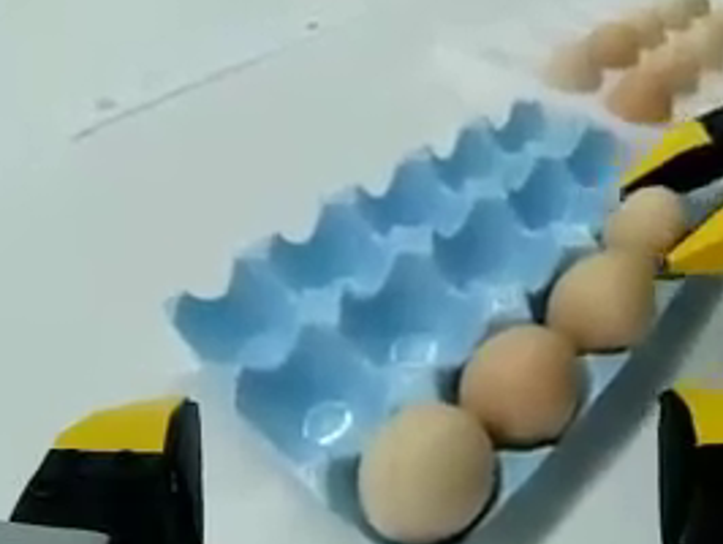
I'd like the distance from the camera to the surface at (466, 34). Use centimeters. Answer: 46.5
How far away does the surface at (409, 447) sit from the point where this was shot? Use centimeters. Answer: 16.1
Assess if the surface at (474, 477) is at a larger distance from the camera than the surface at (653, 352). Answer: No
Which object lies further away from the lens, the surface at (482, 393) or the surface at (631, 379)? Answer: surface at (631, 379)
What's the distance to the surface at (235, 194) from the camera position? Use centimeters. Answer: 32.6
need distance the surface at (466, 34) to the surface at (631, 379)
Use centimeters. Answer: 35.3
